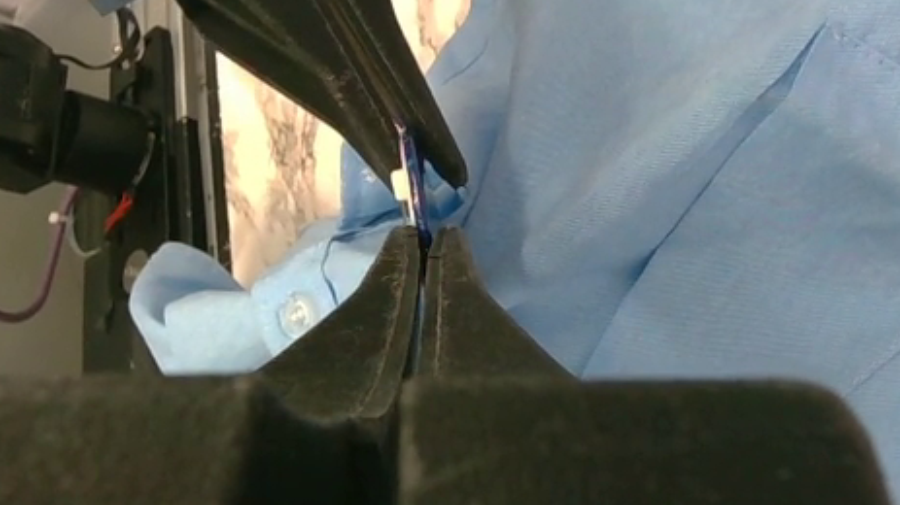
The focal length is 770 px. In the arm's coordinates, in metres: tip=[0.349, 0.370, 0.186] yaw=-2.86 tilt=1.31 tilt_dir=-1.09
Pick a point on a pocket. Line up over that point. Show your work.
Pocket: at (792, 274)
Going straight down, the gripper lands at: (684, 321)
Offset right in the picture: about 0.035 m
Offset up in the picture: about 0.012 m
Picture right, in the arm's axes = (cos(yaw), sin(yaw)) = (cos(-2.86), sin(-2.86)) = (-0.961, -0.278)
Picture up, in the arm's axes = (-sin(yaw), cos(yaw)) = (0.278, -0.961)
Move = offset right * picture right + offset up * picture up = 0.035 * (-0.961, -0.278) + 0.012 * (0.278, -0.961) = (-0.030, -0.021) m
New position = tip + move = (0.349, 0.370) + (-0.030, -0.021) = (0.319, 0.349) m
Distance to move = sqrt((-0.030)^2 + (-0.021)^2) = 0.037 m
Lined up before the move (within 0.02 m)? 0.037 >= 0.02, so no
